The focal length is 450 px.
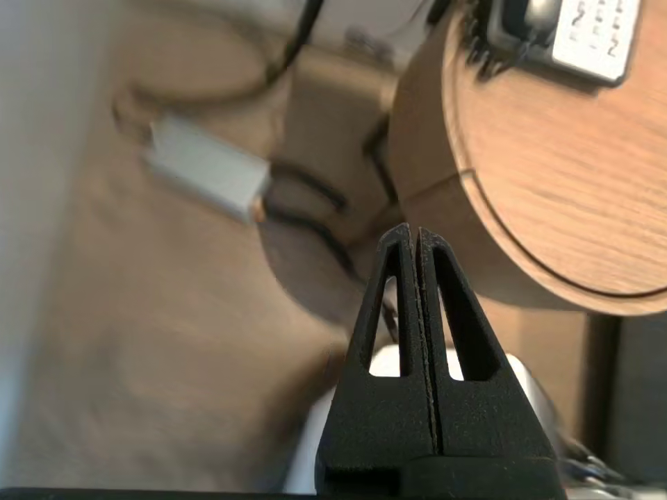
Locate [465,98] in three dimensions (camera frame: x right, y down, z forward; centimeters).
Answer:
(11.8, -13.6, 39.7)

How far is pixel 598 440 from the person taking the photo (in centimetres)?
96.8

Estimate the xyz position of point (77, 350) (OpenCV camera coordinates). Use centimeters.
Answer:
(-45.5, 18.0, 84.6)

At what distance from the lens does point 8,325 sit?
2.359 ft

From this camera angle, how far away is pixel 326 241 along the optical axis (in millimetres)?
930

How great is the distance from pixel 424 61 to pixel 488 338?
40.1cm

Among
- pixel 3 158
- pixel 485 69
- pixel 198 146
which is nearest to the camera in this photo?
pixel 485 69

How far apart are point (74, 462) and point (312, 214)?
0.617 meters

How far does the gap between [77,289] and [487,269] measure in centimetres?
72.2

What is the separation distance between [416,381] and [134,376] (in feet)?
2.897

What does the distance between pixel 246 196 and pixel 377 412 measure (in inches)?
31.12

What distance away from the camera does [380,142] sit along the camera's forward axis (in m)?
0.921

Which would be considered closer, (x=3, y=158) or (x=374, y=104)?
(x=3, y=158)

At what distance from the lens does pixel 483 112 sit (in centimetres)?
39.9

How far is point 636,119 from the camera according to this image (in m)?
0.442

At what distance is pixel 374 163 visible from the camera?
0.950 metres

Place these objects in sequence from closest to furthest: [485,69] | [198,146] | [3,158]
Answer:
[485,69]
[3,158]
[198,146]

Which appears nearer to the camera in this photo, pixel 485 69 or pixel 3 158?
pixel 485 69

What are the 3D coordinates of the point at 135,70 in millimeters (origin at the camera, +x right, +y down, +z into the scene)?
(-371, -338, 889)

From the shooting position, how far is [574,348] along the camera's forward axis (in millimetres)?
1010

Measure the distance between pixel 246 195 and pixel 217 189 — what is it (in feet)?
0.166

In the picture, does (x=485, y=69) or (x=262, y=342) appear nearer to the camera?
(x=485, y=69)

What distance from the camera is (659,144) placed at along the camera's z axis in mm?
448
